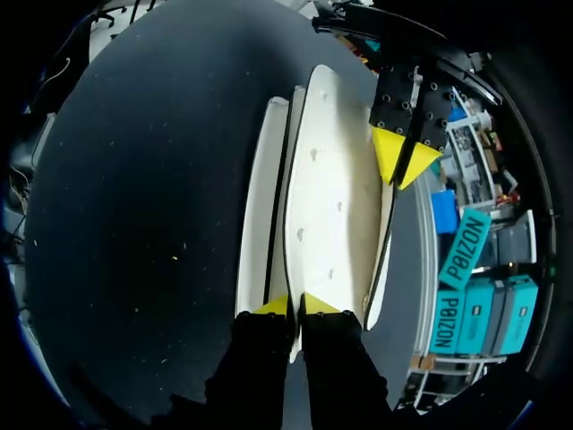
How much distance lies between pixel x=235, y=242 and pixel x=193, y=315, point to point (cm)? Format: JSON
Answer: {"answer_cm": 6.2}
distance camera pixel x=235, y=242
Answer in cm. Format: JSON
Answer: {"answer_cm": 13.2}
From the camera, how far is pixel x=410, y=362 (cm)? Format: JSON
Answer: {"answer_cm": 38.0}
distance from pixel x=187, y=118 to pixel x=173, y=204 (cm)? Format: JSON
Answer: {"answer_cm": 7.0}
